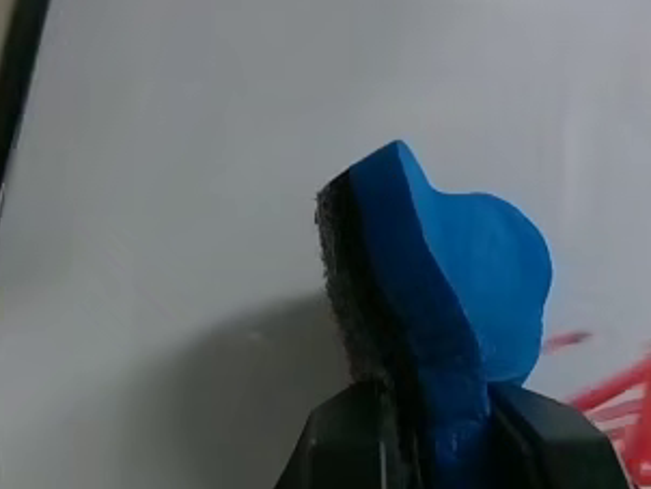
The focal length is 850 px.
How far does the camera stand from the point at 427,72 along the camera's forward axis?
0.16 m

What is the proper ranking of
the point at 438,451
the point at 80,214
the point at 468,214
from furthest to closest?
the point at 80,214, the point at 468,214, the point at 438,451

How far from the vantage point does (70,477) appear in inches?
4.76

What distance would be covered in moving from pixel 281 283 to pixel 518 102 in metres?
0.06

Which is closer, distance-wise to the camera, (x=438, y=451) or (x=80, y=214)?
(x=438, y=451)

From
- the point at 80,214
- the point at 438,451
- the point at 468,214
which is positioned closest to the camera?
the point at 438,451

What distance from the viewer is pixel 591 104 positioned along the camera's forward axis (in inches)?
6.00

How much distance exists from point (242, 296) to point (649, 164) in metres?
0.07

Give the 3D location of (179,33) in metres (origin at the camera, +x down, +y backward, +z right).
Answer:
(-0.040, -0.167, -0.028)

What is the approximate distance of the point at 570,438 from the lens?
0.07 metres

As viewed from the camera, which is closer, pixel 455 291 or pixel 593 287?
pixel 455 291

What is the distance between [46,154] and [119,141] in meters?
0.01

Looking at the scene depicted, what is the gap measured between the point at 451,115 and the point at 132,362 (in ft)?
0.23

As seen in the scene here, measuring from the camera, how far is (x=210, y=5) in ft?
0.56

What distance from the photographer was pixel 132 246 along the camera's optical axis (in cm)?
14.1

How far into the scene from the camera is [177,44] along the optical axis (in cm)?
16.5

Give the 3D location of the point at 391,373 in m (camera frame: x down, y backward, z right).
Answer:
(0.014, -0.093, 0.007)

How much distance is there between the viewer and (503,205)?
112mm

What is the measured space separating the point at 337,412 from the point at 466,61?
0.09 m

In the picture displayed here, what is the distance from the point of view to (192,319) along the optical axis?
0.437 ft

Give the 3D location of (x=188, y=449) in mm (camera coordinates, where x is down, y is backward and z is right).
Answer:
(30, -122, -20)

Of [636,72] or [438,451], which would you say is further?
[636,72]

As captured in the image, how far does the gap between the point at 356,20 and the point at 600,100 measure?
48mm
